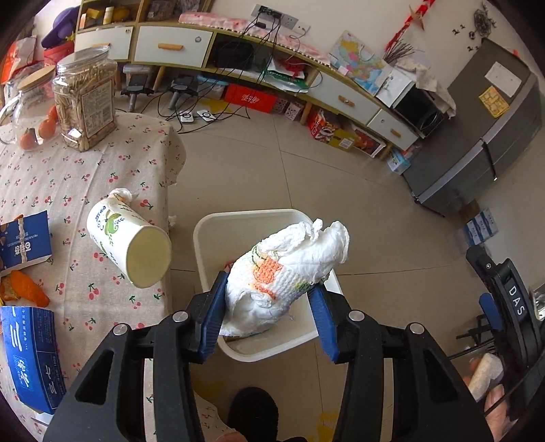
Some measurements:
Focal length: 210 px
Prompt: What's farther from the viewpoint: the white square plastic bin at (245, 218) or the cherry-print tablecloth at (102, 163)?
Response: The white square plastic bin

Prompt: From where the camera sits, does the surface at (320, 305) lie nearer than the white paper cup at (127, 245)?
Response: Yes

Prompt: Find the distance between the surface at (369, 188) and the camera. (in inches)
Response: 44.0 in

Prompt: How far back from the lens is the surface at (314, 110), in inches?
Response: 43.4 in

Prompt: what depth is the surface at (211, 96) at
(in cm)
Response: 94.7 cm

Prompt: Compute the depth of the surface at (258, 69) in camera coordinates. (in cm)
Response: 86.2 cm

